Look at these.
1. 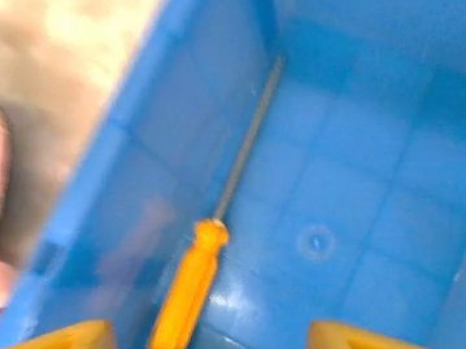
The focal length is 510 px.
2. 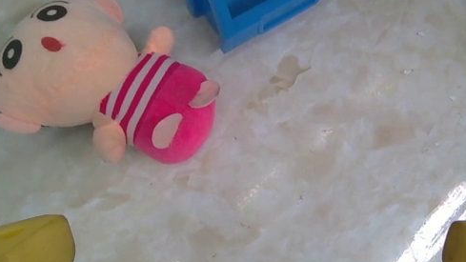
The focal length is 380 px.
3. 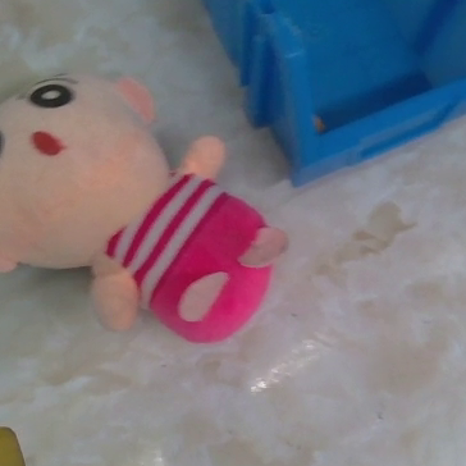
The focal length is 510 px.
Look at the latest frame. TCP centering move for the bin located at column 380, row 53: right: 8 cm, up: 6 cm
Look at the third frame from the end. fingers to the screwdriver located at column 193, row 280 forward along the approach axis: 12 cm
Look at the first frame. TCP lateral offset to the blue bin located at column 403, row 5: right: 9 cm
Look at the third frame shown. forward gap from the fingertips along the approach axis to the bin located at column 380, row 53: 34 cm
